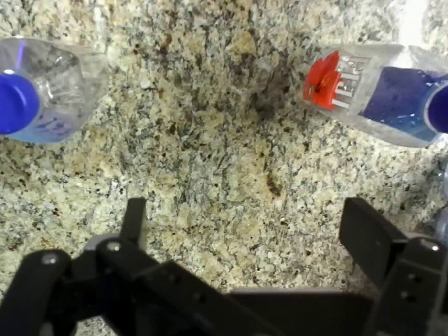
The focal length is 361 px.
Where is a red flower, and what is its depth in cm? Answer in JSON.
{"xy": [323, 81], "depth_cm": 30.4}
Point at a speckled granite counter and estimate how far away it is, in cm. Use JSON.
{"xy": [196, 162], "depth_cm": 38.4}
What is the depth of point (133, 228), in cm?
12.9
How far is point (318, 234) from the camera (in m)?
0.422
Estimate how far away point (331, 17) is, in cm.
34.2
